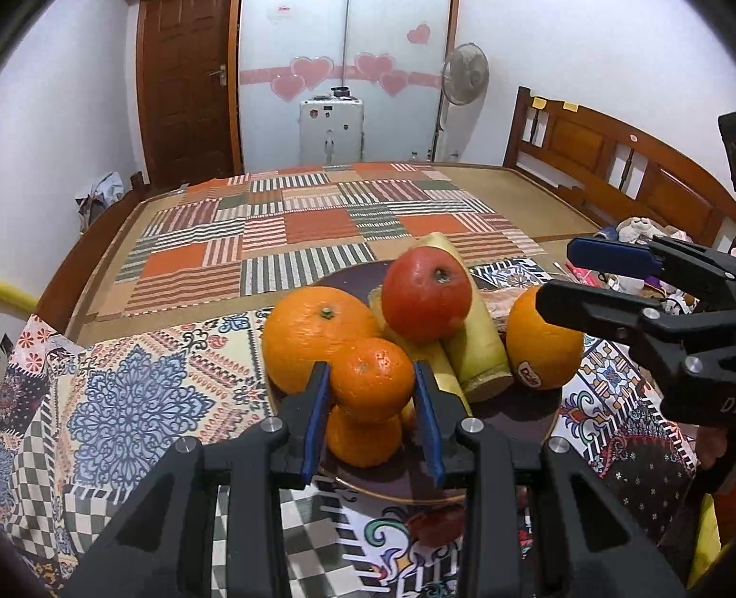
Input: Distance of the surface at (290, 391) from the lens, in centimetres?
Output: Close to 13.8 cm.
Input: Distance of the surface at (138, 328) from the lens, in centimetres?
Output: Close to 43.3 cm.
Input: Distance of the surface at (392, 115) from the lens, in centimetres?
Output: Close to 178.5 cm.
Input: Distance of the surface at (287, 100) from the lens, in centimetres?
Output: Close to 152.9 cm.
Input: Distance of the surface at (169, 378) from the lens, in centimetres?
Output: Close to 17.7 cm.
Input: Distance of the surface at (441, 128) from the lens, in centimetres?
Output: Close to 171.0 cm.
